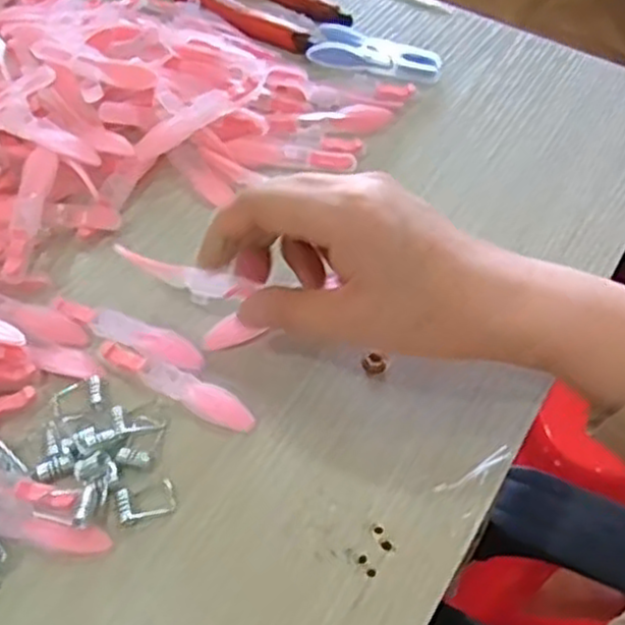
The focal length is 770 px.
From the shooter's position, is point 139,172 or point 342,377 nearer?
point 342,377

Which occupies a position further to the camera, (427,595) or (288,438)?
(288,438)

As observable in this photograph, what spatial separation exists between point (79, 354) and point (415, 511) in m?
0.165

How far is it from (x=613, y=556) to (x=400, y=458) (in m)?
0.168

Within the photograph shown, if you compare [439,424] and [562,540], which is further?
[562,540]

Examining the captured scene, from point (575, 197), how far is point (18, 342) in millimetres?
292

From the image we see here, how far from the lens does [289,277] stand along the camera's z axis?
1.141ft

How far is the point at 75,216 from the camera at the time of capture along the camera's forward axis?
396 millimetres

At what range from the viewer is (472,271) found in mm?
291

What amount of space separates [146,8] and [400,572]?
15.14 inches

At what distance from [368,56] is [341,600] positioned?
1.030ft

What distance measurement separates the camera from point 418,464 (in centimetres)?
32.1

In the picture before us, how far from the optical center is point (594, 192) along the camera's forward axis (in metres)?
0.413

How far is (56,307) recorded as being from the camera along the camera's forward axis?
0.361 meters

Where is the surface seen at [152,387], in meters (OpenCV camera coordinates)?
(-0.071, 0.033, 0.341)

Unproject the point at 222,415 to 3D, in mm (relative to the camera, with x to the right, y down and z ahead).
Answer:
(-39, 45, 334)

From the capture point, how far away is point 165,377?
33.9 centimetres

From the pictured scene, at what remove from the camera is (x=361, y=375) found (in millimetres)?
347

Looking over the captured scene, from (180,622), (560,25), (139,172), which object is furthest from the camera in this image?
(560,25)

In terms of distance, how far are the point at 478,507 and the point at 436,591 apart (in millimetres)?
39

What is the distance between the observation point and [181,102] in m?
0.421

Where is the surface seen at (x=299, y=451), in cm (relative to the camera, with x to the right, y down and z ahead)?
(-0.5, 5.9, 32.4)

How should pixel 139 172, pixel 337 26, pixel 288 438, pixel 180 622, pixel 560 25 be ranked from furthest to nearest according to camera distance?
pixel 560 25 → pixel 337 26 → pixel 139 172 → pixel 288 438 → pixel 180 622
